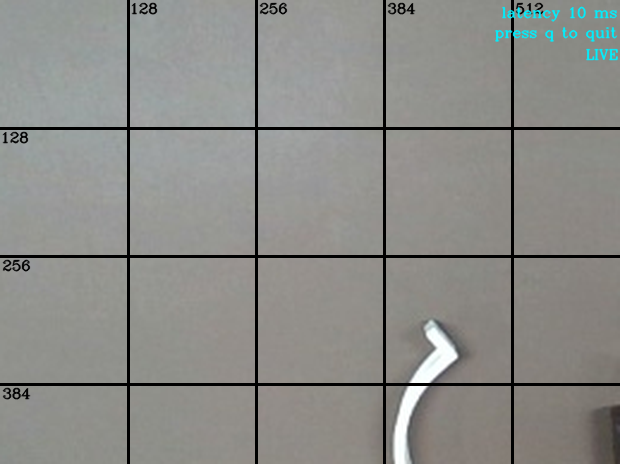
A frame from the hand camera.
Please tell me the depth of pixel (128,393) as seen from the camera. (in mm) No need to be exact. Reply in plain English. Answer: The camera's distance to pixel (128,393) comes out to 656mm.
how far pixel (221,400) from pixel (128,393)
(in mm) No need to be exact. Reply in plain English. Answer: The 3D distance between pixel (221,400) and pixel (128,393) comes to 66mm.
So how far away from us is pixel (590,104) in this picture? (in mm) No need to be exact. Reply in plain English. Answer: As far as I can tell, pixel (590,104) is 586mm from the camera.
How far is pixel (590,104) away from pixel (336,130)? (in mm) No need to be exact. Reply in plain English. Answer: The straight-line distance between pixel (590,104) and pixel (336,130) is 164mm.
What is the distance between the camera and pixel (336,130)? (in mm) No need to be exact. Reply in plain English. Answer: Pixel (336,130) appears at a camera distance of 617mm.
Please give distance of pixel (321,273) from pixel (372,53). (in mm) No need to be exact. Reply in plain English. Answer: Straight-line distance, pixel (321,273) to pixel (372,53): 146mm.
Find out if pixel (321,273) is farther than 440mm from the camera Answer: yes
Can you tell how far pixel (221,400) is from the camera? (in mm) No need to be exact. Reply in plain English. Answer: The depth of pixel (221,400) is 644mm.
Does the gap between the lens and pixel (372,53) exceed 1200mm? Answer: no
